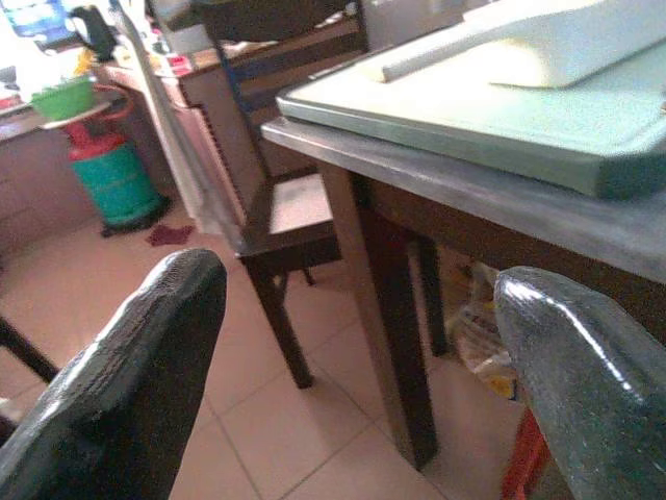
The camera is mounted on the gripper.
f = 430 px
point (507,223) depth (from camera) (metres): 0.241
point (527,378) camera distance (metres): 0.090
est. distance point (235,28) to point (581,422) (metres): 1.142
measured depth of point (634,56) (metres): 0.308
